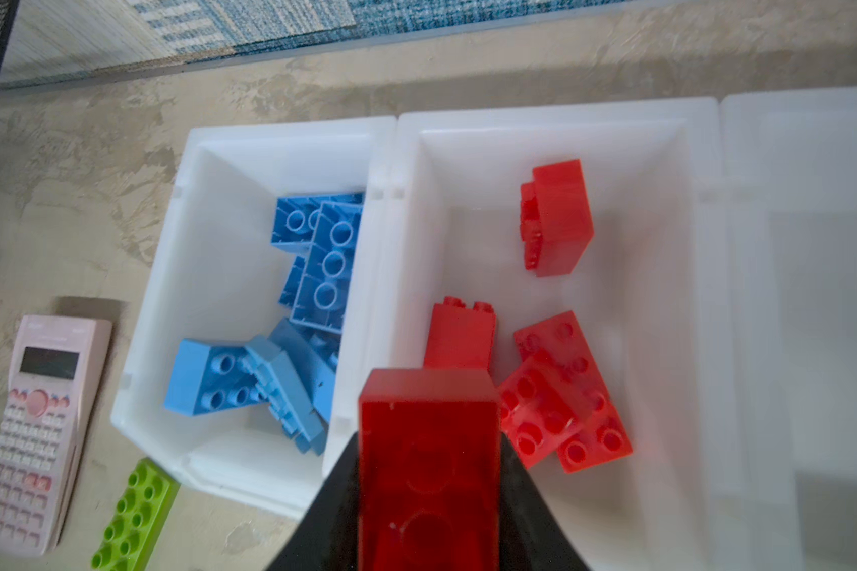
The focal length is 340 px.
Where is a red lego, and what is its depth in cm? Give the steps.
Pixel: (430, 469)
Opposite edges: (358, 469), (499, 470)
Apparent span = √((499 − 358)² + (470 − 469)²) = 141 px
Actual span ≈ 3.0 cm
Distance = focal length × actual span ÷ apparent span = 340 × 3.0 ÷ 141 = 7.2 cm
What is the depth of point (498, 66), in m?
0.237
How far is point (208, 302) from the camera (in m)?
0.188
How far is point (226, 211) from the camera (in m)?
0.197
